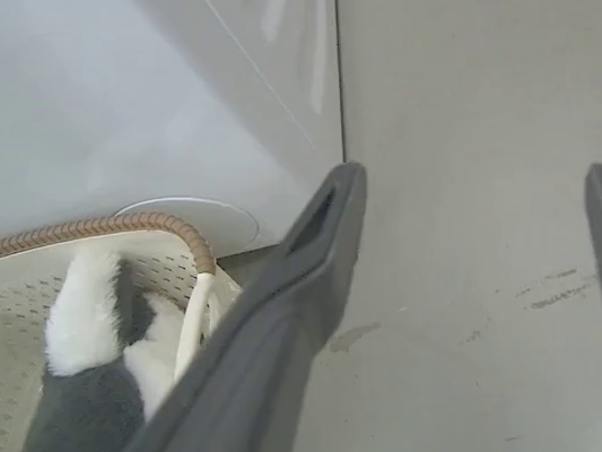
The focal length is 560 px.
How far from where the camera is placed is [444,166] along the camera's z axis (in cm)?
53.1

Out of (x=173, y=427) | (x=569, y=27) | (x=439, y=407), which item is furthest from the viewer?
(x=569, y=27)

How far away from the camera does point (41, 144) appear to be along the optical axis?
0.398m

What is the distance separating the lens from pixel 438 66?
23.24 inches

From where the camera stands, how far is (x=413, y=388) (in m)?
0.453

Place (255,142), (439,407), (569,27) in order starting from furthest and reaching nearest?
(569,27), (439,407), (255,142)

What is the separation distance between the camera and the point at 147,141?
396 millimetres

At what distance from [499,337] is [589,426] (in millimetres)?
92

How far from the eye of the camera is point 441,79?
0.582 metres

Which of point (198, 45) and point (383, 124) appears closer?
point (198, 45)

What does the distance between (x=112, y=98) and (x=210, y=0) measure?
84 mm

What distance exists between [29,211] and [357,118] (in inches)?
11.99

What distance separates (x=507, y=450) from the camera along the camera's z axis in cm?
40.2

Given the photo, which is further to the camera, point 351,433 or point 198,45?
point 351,433

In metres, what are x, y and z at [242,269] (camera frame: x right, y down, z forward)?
(-0.052, 0.038, 0.564)

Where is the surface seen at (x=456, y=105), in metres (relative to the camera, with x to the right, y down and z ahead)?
(0.158, -0.126, 0.557)

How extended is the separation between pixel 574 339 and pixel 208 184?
0.303 meters

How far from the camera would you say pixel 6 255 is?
1.617ft

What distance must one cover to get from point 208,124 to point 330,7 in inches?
14.34

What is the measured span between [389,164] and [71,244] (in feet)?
0.904

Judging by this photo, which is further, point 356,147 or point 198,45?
point 356,147

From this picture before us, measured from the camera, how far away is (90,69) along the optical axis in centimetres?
33.8

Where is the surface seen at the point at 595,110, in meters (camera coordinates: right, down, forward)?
(0.281, -0.110, 0.483)
